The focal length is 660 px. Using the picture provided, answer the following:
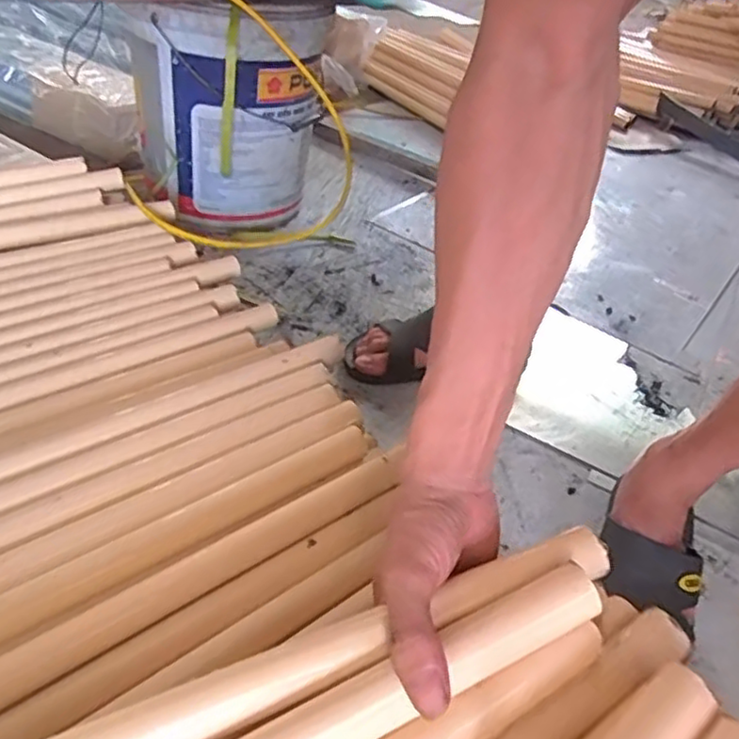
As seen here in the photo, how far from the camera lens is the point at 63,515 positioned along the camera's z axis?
47.1cm

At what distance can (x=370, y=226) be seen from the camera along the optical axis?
1.10 meters

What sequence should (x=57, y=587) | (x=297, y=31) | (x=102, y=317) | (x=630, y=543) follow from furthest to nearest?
(x=297, y=31)
(x=102, y=317)
(x=630, y=543)
(x=57, y=587)

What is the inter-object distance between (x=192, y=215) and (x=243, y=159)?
12.3 cm

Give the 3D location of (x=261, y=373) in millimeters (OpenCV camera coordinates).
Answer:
(-98, 3, 602)

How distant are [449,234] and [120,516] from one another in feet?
1.01

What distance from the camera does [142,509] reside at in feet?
1.59

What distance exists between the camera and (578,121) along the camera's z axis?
0.34 meters

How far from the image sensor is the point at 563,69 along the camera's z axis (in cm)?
32.6

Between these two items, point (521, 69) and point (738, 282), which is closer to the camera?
point (521, 69)

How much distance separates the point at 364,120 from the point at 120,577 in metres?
1.38

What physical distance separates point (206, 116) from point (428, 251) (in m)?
0.40

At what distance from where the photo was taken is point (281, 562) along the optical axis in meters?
0.48

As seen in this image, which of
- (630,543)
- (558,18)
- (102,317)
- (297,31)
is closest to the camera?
(558,18)

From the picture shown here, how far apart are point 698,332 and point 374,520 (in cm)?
67.3

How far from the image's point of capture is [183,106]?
0.88 m

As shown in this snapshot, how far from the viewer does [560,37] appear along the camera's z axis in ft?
1.03

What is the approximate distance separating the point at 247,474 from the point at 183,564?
0.268ft

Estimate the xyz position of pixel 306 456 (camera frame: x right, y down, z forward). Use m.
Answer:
(-0.051, 0.069, 0.538)

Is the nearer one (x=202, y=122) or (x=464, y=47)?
(x=202, y=122)

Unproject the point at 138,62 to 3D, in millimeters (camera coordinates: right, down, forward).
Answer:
(-324, -431, 906)

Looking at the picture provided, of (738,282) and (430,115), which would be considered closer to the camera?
(738,282)

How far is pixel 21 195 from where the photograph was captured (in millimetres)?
818
